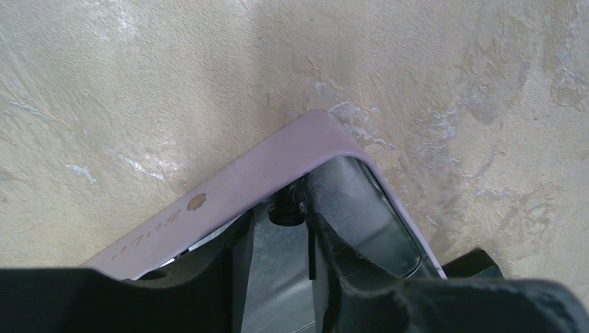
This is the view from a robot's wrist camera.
Question: At what distance from the camera does point 119,45 appear in centimeters? A rough figure will do.
Answer: 12

Question: Let me know the depth of point 343,173. Report lengths in centimeters. A rough figure will do.
Answer: 15

Question: Estimate the distance between the camera and point 341,182. Report lengths in centimeters. A rough figure will do.
Answer: 15

Question: What's the camera's distance to point 162,64 in centimeters? A rough figure will do.
Answer: 12

Question: Which is farther away in this picture, point 523,33 or point 531,248?
Answer: point 531,248

Question: the depth at point 498,95 in centimeters? A rough figure will do.
Answer: 14

Question: Please give distance of point 341,182 from point 531,248. Report lengths in centimeters. A rough figure will do.
Answer: 13

